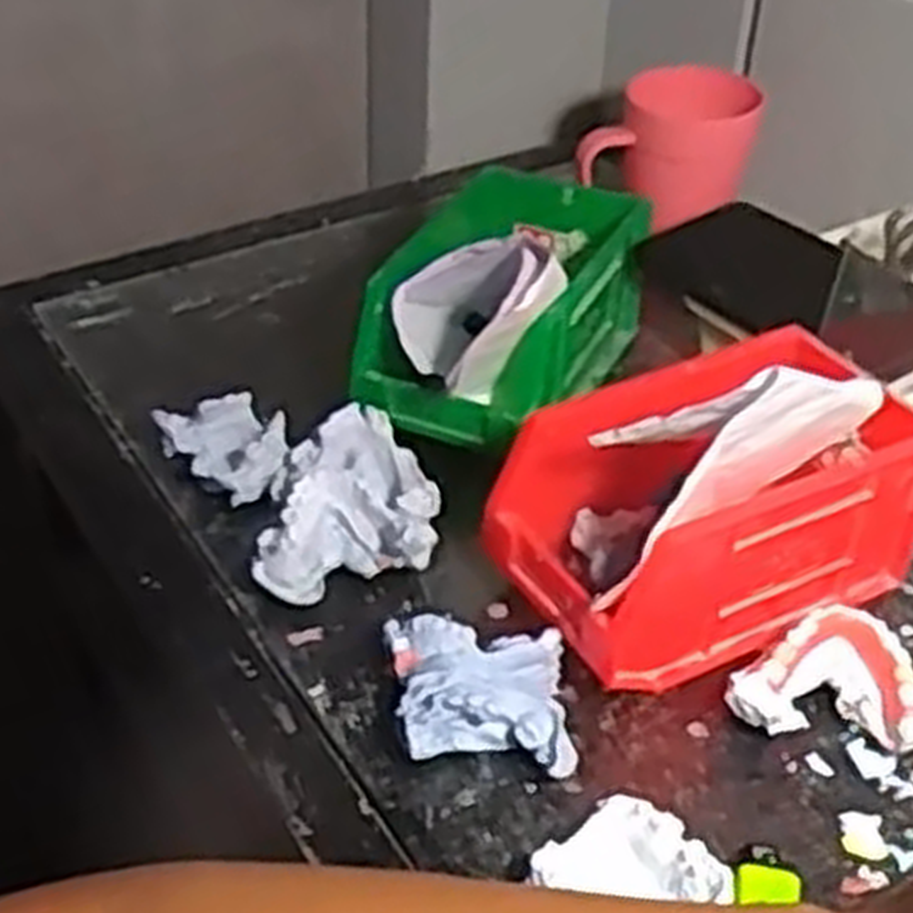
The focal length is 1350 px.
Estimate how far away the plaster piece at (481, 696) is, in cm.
55.1
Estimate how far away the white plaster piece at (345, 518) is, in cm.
64.0
